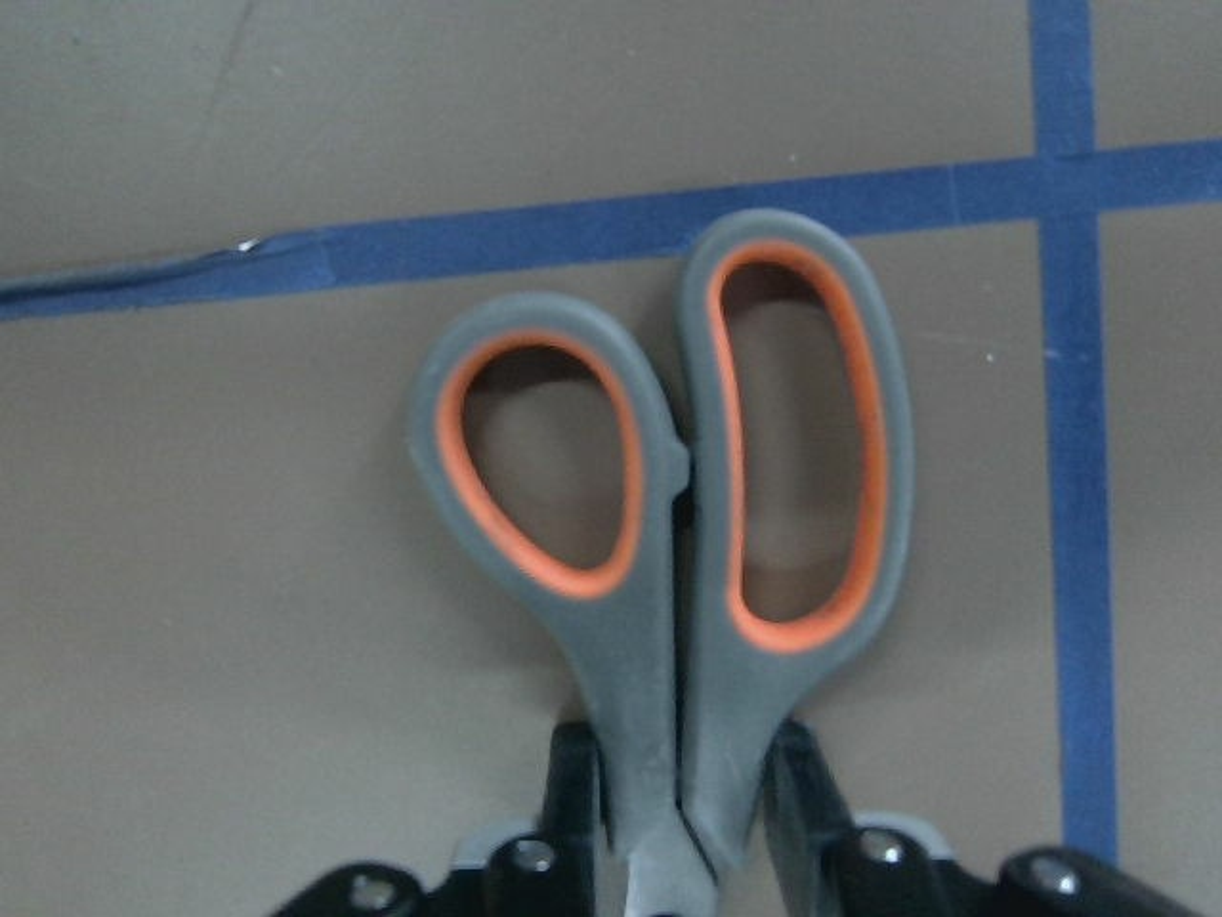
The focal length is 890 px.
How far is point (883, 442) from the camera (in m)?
0.14
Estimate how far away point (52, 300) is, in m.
0.14
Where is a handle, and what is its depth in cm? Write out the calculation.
Location: (753, 667)
Endpoints: (697, 539), (907, 538)
Apparent size = sqrt((907 - 697)**2 + (539 - 538)**2) = 210 px
Physical size ~ 3.4 cm
Distance = focal length * physical size / apparent size = 890 * 3.4 / 210 = 14.4 cm
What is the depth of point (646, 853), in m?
0.15
